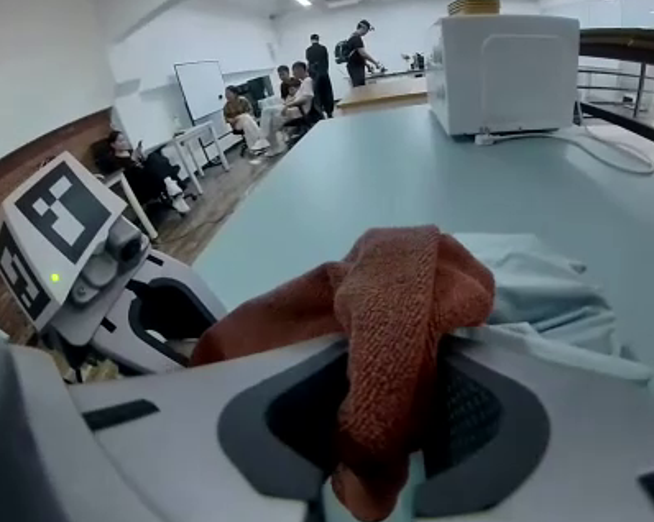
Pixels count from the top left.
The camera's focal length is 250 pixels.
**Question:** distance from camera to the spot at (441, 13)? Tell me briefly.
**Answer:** About 3.40 meters from the camera.

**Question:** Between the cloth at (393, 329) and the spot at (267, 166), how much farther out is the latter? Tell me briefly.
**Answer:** 3.30 meters, approximately.

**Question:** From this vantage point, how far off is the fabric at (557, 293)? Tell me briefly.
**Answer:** Approximately 0.09 meters.

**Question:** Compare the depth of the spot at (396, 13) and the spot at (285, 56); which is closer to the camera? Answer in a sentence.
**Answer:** The nearer one is the spot at (396, 13).

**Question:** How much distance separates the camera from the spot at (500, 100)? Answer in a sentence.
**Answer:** It's 0.35 meters away.

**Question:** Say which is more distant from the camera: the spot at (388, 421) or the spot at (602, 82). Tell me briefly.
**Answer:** Farther: the spot at (602, 82)

